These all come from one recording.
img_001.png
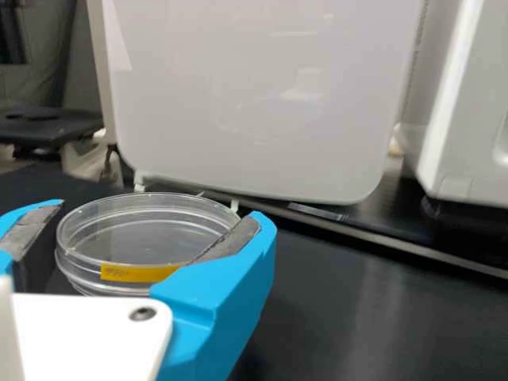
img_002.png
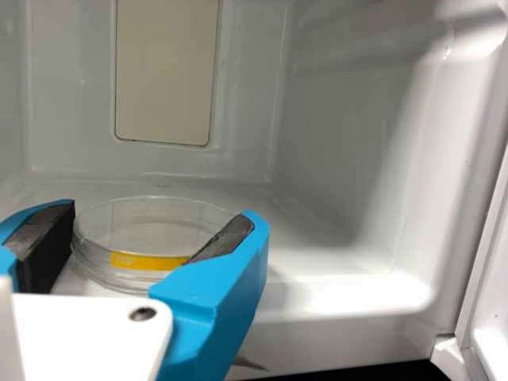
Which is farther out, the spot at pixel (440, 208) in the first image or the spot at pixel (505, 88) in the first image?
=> the spot at pixel (440, 208) in the first image
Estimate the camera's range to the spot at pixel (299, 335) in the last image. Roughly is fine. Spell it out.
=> one hundred fifty-four millimetres
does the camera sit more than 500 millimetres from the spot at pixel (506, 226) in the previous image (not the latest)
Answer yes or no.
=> no
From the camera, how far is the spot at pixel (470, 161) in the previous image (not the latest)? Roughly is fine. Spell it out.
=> two hundred thirty-eight millimetres
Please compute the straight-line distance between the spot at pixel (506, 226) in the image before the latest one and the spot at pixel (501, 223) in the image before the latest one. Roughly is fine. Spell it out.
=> four millimetres
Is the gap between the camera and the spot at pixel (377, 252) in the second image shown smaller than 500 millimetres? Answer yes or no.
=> yes
